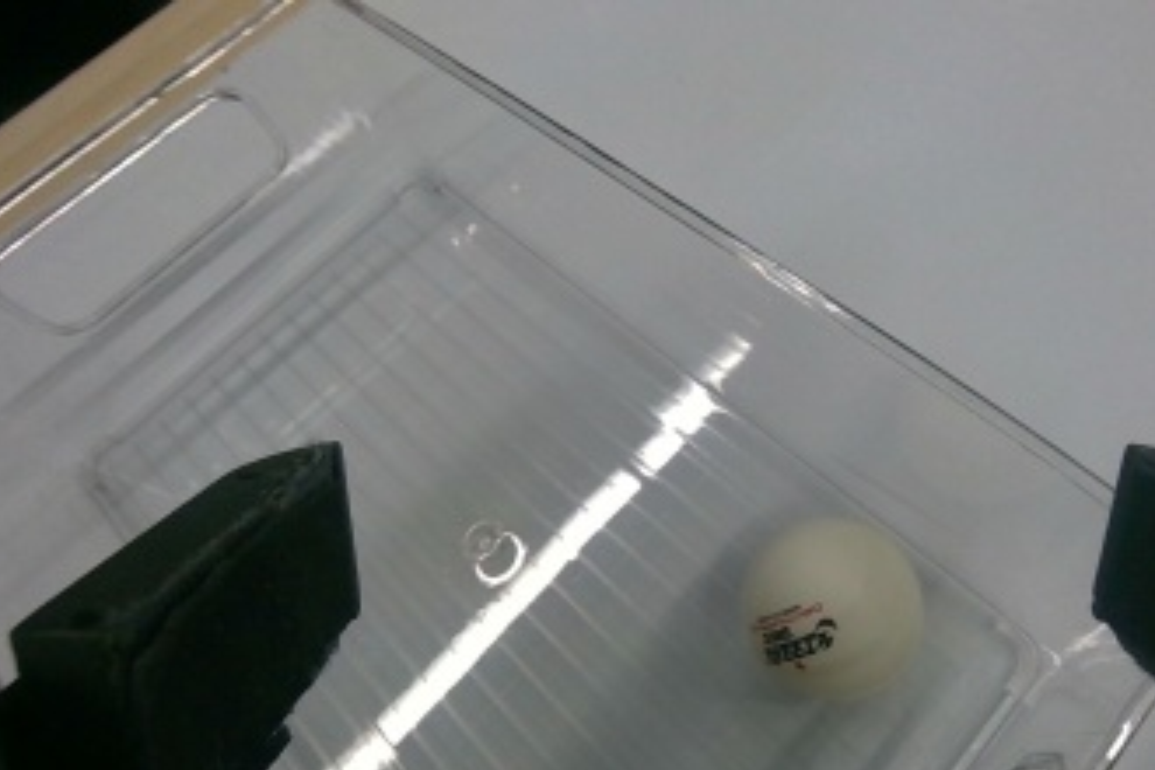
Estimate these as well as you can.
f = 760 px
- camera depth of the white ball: 16 centimeters.
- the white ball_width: 4 centimeters.
